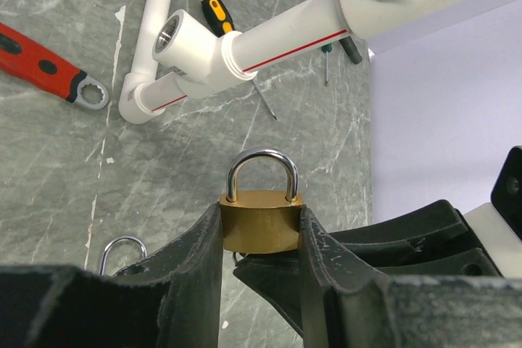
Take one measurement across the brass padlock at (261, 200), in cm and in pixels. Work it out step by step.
True size ≈ 3.7 cm
Opposite edges: (220, 200), (302, 200)
Apparent size = 302 − 220 = 82 px
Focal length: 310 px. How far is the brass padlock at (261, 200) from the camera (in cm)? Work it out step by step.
Depth = focal length × true size / apparent size = 310 × 3.7 / 82 = 14.0 cm
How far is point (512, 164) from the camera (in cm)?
16.4
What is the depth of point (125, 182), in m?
0.327
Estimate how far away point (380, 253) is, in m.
0.170
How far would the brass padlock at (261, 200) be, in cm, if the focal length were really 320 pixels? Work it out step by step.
Depth = focal length × true size / apparent size = 320 × 3.7 / 82 = 14.4 cm
